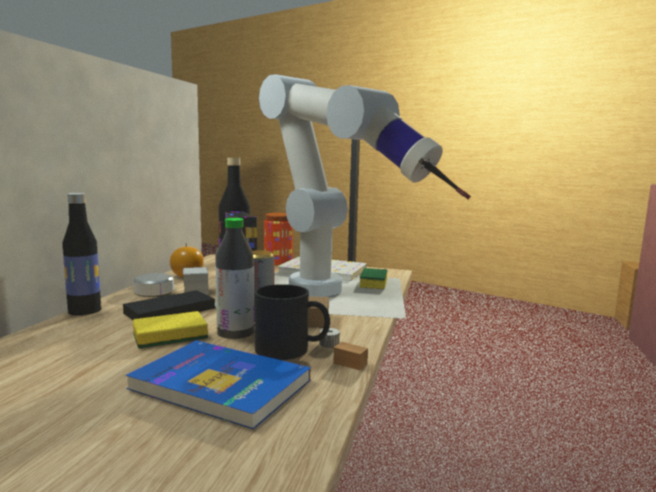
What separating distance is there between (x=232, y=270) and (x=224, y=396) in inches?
10.21

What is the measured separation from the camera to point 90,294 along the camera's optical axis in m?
0.930

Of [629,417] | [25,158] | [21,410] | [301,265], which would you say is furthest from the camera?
[629,417]

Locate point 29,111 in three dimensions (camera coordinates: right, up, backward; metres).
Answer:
(-0.544, 0.246, -0.879)

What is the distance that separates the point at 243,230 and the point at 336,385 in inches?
18.71

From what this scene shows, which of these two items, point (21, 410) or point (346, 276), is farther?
point (346, 276)

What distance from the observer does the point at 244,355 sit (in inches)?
28.11

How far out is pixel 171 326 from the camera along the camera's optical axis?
806mm

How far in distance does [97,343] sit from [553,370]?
2.452 m

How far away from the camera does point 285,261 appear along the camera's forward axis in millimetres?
1368

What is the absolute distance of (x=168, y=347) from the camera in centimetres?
78.8

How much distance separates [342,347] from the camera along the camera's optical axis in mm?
737

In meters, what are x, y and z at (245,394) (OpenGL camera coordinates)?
(-0.102, -0.184, -0.598)

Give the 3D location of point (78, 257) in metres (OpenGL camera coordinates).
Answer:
(-0.469, -0.022, -0.906)

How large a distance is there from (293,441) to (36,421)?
305 millimetres

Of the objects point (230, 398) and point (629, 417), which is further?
point (629, 417)

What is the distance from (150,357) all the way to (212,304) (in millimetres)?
245

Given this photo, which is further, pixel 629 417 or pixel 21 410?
pixel 629 417

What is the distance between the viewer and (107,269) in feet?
3.639

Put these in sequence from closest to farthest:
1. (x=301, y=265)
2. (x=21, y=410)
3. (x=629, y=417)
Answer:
(x=21, y=410), (x=301, y=265), (x=629, y=417)

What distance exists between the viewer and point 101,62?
104.6 centimetres

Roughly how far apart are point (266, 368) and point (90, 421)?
0.222 m

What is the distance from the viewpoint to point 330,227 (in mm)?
1083
